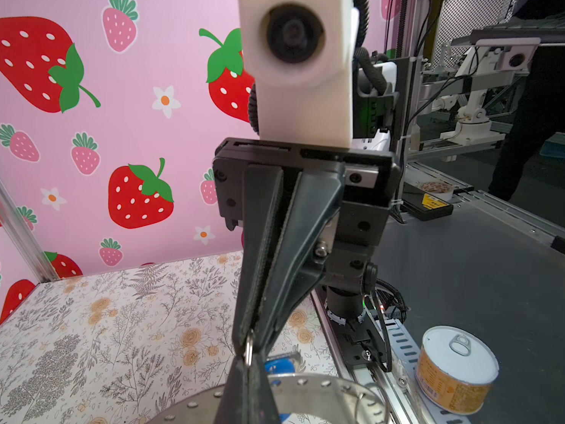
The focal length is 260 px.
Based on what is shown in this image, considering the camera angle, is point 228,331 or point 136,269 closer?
point 228,331

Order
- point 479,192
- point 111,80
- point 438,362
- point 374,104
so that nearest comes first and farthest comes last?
point 374,104 < point 438,362 < point 111,80 < point 479,192

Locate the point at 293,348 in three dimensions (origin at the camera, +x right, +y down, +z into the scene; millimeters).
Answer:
(16, 216, 427)

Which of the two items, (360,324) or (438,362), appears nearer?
(438,362)

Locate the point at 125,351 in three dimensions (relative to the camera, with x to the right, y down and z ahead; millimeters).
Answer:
(-294, 244, 434)

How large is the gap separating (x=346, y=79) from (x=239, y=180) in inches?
2.71

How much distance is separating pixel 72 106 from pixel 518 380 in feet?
2.975

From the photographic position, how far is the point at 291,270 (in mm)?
106

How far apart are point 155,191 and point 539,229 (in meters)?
0.906

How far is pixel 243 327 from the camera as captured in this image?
0.095 meters

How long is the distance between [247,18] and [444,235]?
0.704 m

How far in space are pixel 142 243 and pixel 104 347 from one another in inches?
11.56

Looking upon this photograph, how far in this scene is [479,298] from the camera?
502 millimetres

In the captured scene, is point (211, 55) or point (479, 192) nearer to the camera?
point (211, 55)

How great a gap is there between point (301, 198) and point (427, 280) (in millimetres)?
522

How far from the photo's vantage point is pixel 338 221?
153 mm

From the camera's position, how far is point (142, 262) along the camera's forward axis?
70.9 centimetres

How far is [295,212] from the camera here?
0.118 metres

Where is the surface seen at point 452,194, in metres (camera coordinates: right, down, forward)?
(0.493, -0.044, 0.831)

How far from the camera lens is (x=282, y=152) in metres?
0.144

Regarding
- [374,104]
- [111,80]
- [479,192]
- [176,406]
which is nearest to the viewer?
[176,406]

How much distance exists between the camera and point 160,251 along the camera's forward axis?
702mm

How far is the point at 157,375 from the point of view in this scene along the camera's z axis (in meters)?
0.394
